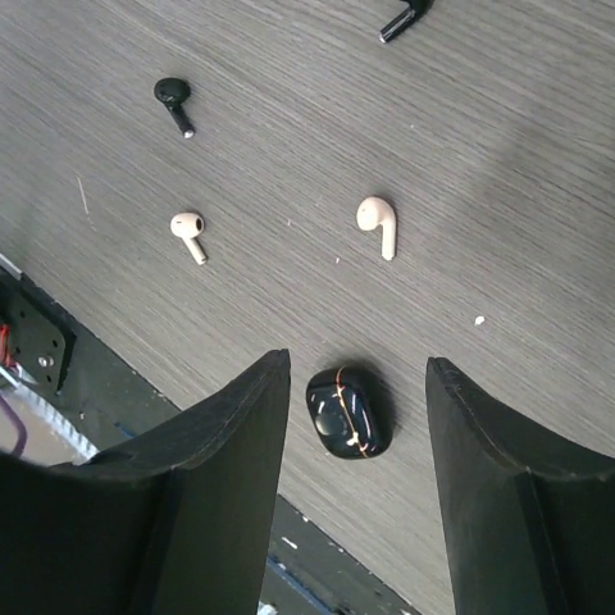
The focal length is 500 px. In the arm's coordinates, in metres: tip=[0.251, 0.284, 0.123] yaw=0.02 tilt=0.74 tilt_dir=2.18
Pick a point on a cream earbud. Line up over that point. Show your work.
Cream earbud: pixel (376, 212)
Spot straight below the gripper: (458, 289)
Error right in the picture ~ -0.038 m
Error up in the picture ~ 0.036 m
Picture right, in the arm's axes = (cos(yaw), sin(yaw)) = (cos(0.02), sin(0.02)) = (1.000, 0.020)
Picture up, in the arm's axes = (-sin(yaw), cos(yaw)) = (-0.020, 1.000)
Move = error right * picture right + error up * picture up = -0.038 * (1.000, 0.020) + 0.036 * (-0.020, 1.000) = (-0.039, 0.035) m
Target = tip + move = (0.251, 0.284) + (-0.039, 0.035) = (0.212, 0.319) m
Length of the move = sqrt((-0.039)**2 + 0.035**2) = 0.052 m
Lined up to begin with (within 0.02 m)? 0.052 >= 0.02, so no
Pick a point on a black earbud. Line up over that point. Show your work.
Black earbud: pixel (173, 90)
Spot straight below the gripper: (458, 289)
Error right in the picture ~ -0.159 m
Error up in the picture ~ 0.096 m
Picture right, in the arm's axes = (cos(yaw), sin(yaw)) = (cos(0.02), sin(0.02)) = (1.000, 0.020)
Picture up, in the arm's axes = (-sin(yaw), cos(yaw)) = (-0.020, 1.000)
Move = error right * picture right + error up * picture up = -0.159 * (1.000, 0.020) + 0.096 * (-0.020, 1.000) = (-0.161, 0.093) m
Target = tip + move = (0.251, 0.284) + (-0.161, 0.093) = (0.090, 0.377) m
Length of the move = sqrt((-0.161)**2 + 0.093**2) = 0.186 m
Lined up to begin with (within 0.02 m)? 0.186 >= 0.02, so no
